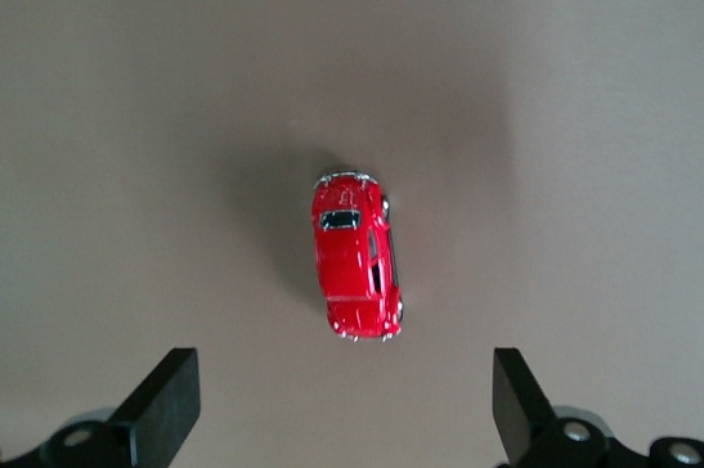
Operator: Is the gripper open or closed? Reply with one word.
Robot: Open
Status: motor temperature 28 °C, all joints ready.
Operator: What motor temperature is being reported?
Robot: The motor temperature is reported as 28 °C.
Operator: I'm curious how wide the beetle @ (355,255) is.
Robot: 47 millimeters
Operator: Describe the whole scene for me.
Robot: A shiny red toy car with silver bumpers sits on a plain greyish-beige surface, seen from above. Two black gripper fingers reach in from the bottom left and bottom right corners. Soft shadows fall around the car.
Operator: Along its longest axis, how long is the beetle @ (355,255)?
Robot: 101 millimeters
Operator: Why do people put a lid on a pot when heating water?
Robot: A lid keeps the heat in, so the water boils faster.
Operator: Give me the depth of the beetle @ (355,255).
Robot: 279 millimeters
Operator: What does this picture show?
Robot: It shows a small red toy car on a plain surface, viewed from above between the fingers of a black gripper.
